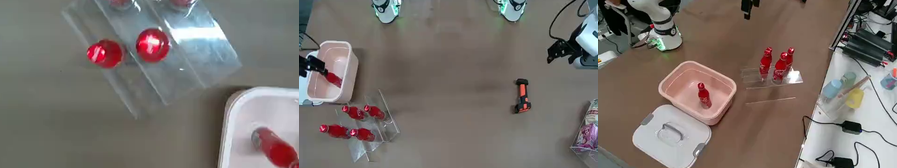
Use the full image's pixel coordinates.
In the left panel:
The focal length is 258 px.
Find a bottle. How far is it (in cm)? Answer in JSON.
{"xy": [278, 152], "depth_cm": 48.8}
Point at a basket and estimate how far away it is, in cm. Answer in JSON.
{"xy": [223, 161], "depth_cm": 47.0}
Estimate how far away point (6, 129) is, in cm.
61.0
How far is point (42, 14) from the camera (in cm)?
57.1
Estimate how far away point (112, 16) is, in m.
0.563
